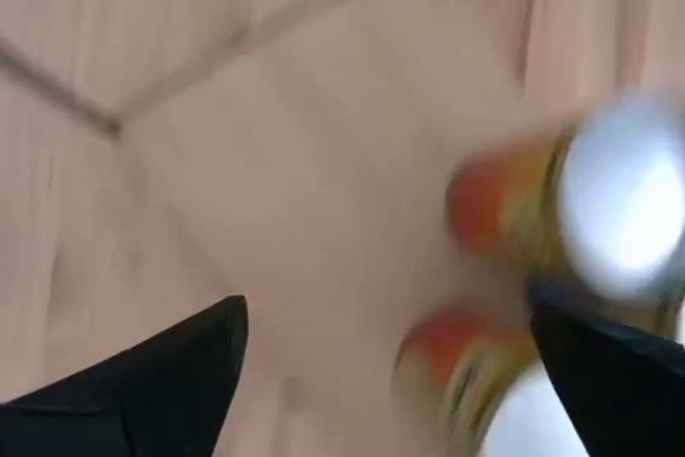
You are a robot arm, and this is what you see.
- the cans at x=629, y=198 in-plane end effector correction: Right: 81 mm / up: 18 mm
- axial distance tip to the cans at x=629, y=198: 43 mm
